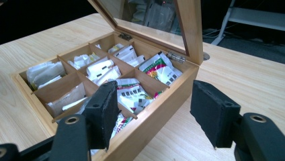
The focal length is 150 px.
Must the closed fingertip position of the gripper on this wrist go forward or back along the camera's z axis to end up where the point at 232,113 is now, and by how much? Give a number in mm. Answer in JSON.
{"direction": "back", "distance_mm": 47}

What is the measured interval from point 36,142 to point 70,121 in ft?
0.741

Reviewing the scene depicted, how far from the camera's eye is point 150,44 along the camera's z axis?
307mm

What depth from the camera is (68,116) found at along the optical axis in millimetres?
69

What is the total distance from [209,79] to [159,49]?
0.469ft

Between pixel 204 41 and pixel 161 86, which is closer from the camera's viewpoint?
pixel 161 86

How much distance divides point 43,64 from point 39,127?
10.9 centimetres

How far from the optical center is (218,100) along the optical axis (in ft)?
0.230

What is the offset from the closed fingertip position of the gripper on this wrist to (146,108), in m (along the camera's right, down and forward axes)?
(-0.003, 0.029, 0.073)

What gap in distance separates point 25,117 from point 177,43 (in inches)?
12.09

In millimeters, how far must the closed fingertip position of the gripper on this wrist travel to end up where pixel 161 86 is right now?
112

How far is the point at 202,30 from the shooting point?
2047 millimetres

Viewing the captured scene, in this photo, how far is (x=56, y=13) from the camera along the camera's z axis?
115.2 cm

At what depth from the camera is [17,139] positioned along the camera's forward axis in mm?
235

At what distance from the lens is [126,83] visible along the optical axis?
23.4cm

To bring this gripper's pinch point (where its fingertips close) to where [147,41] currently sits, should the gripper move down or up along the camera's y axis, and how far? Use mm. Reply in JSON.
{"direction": "up", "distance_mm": 89}

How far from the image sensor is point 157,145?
0.226 metres

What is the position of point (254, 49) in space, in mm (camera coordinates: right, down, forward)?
(1310, -364, 1692)

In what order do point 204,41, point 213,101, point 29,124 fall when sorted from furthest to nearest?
point 204,41, point 29,124, point 213,101

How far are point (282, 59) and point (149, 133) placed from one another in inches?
78.16

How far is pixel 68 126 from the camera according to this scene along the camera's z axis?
0.062 metres

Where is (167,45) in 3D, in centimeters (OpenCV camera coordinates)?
(4.9, -6.8, 28.0)

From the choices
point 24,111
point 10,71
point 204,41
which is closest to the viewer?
point 24,111

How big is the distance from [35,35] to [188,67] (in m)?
0.557

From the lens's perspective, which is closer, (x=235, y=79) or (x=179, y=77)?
(x=179, y=77)

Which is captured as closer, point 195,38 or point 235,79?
point 195,38

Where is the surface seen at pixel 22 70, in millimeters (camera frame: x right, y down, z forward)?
(-206, -17, 249)
